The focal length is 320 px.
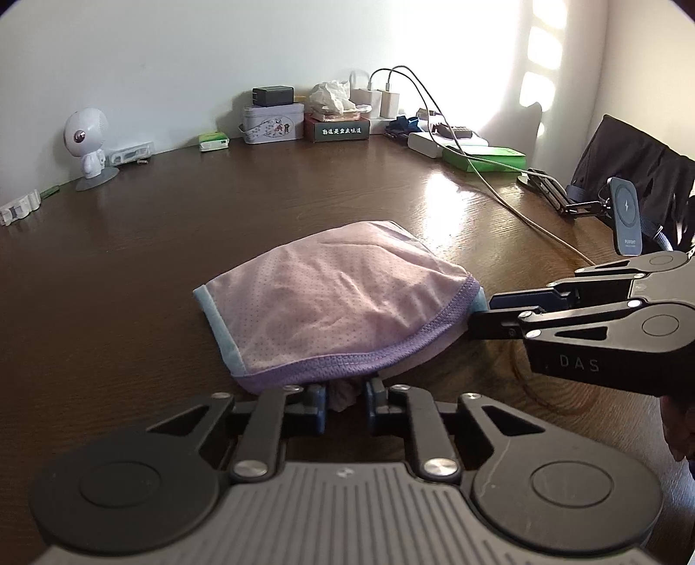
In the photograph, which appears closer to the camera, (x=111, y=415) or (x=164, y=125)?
(x=111, y=415)

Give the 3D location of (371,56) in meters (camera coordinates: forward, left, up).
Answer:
(0.526, -0.050, 0.478)

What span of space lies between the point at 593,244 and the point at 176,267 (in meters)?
0.47

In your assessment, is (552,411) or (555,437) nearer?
(555,437)

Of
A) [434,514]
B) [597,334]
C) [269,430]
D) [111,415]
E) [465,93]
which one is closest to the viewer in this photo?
[434,514]

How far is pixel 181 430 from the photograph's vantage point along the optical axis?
0.08 meters

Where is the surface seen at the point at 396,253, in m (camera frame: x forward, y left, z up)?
(0.185, -0.029, 0.023)

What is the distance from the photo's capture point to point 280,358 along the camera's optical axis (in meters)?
0.14

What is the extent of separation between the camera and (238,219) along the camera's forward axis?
300 millimetres

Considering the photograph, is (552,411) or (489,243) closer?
(552,411)

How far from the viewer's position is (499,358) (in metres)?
0.19

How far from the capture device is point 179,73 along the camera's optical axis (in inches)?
16.40

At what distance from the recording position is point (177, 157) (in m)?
0.46

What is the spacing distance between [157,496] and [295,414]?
51mm

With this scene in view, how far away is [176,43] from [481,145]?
1.890 ft

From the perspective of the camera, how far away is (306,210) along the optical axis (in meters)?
0.32

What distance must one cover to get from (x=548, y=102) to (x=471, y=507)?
43.08 inches

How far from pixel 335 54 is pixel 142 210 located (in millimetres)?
464

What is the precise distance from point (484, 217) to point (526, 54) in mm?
706

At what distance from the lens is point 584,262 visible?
290mm

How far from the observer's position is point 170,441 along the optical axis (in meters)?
0.06

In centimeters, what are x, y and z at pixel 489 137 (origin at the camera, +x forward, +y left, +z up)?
(74.7, -38.9, 42.5)

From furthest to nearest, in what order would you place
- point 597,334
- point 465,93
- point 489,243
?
point 465,93
point 489,243
point 597,334
